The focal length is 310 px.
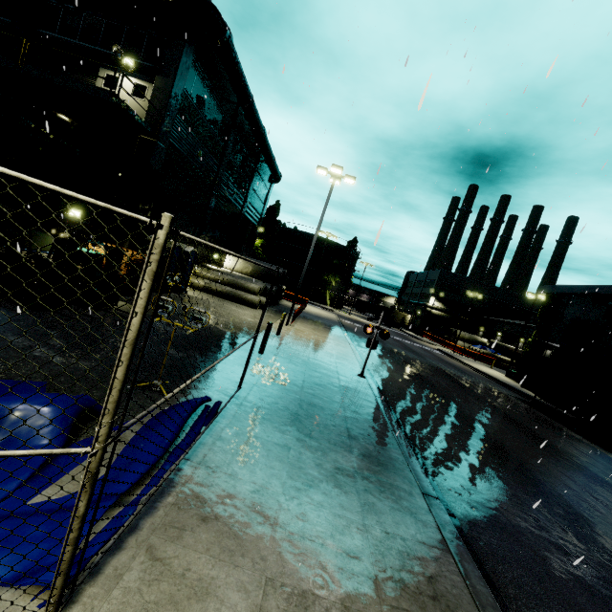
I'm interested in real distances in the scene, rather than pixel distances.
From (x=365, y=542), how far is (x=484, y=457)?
22.6 ft

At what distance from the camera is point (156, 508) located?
3.48m

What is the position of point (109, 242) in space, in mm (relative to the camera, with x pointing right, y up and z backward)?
(-9623, 3114, -14984)

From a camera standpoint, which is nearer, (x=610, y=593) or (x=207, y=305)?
(x=610, y=593)

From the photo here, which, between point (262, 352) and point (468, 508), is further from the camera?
point (262, 352)

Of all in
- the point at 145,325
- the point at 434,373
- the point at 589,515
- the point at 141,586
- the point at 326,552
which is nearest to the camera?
the point at 141,586

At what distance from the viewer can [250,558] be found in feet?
10.6

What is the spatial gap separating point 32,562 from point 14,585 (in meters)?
0.20

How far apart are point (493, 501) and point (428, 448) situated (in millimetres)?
1852

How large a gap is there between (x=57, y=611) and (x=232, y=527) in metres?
1.65

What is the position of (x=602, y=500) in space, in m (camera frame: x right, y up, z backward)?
(8.49, -5.56, -8.75)

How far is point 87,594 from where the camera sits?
8.17 feet

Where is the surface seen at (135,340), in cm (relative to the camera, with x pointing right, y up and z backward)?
(-118, -24, -211)

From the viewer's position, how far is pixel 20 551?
2594 millimetres

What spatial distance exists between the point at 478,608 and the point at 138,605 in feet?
12.1

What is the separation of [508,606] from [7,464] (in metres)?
6.35

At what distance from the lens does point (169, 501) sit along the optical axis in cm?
362

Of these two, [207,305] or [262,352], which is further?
[207,305]

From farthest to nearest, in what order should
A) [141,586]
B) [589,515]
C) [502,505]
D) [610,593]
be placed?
[589,515]
[502,505]
[610,593]
[141,586]

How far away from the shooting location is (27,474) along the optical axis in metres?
3.33

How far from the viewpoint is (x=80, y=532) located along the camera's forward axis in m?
2.23

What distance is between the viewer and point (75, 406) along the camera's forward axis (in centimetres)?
428

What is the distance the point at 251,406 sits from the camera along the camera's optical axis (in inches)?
265
